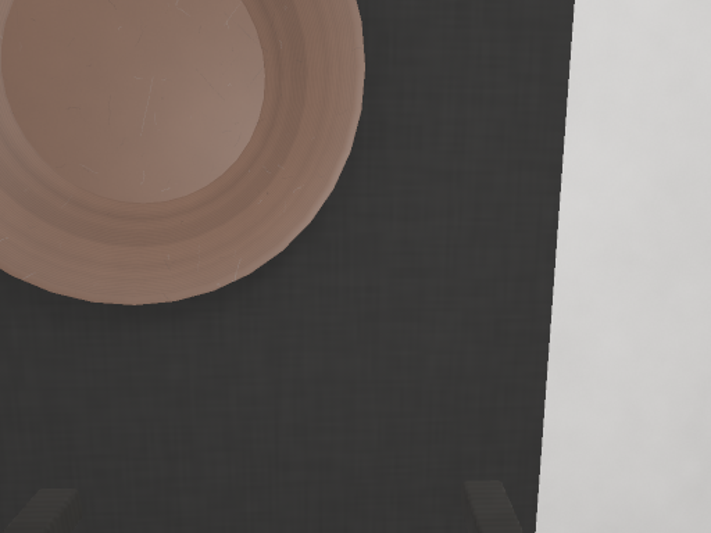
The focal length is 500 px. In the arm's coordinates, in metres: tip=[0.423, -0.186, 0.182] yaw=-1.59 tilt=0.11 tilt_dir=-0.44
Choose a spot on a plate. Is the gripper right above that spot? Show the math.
Plate: pixel (168, 138)
Spot straight below the gripper: (298, 350)
Offset right in the picture ≈ -0.048 m
Offset up in the picture ≈ 0.090 m
Picture right, in the arm's axes = (cos(yaw), sin(yaw)) = (cos(-1.59), sin(-1.59)) = (-0.019, -1.000)
Picture up, in the arm's axes = (-sin(yaw), cos(yaw)) = (1.000, -0.019)
Move = offset right · picture right + offset up · picture up = -0.048 · (-0.019, -1.000) + 0.090 · (1.000, -0.019) = (0.091, 0.046) m
Goal = tip + move = (0.423, -0.186) + (0.091, 0.046) = (0.514, -0.140) m
Distance to move = √(0.091² + 0.046²) = 0.102 m
Lined up (within 0.02 m)? 0.102 ≥ 0.02, so no
